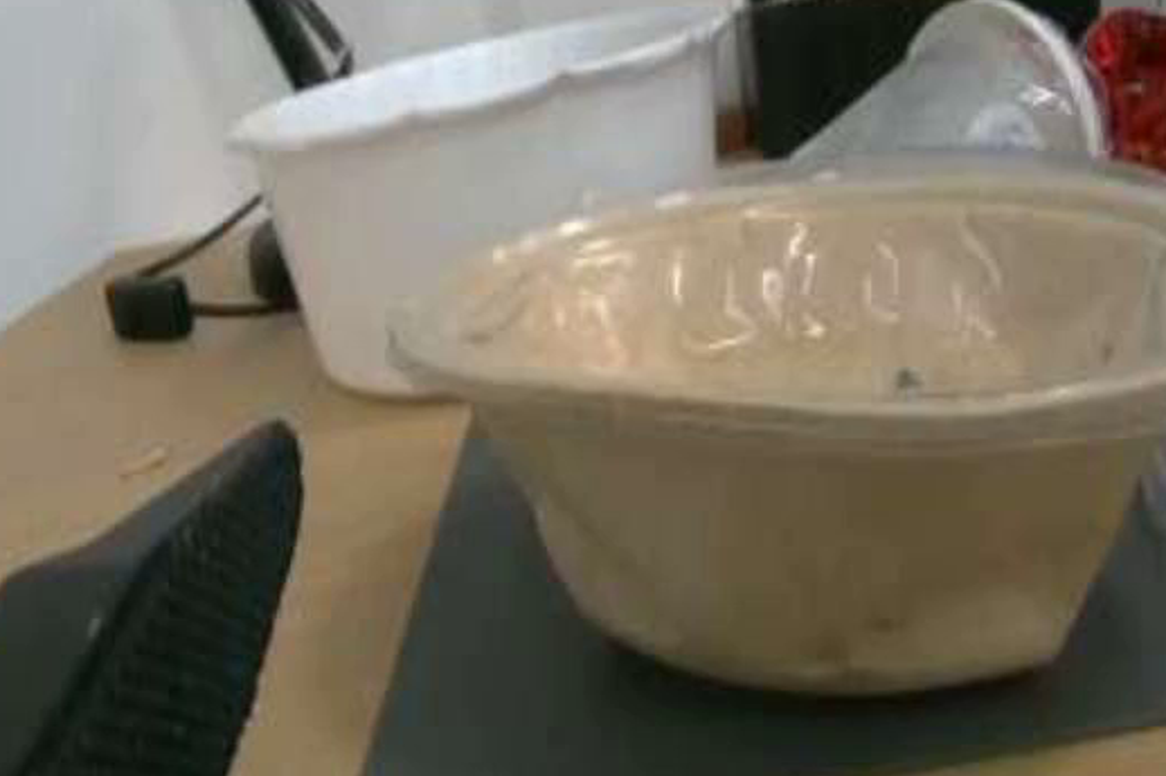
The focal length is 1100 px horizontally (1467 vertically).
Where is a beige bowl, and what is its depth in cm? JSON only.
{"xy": [836, 401], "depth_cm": 18.4}
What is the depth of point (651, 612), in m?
0.234
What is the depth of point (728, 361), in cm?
30.6
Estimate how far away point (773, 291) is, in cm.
30.9
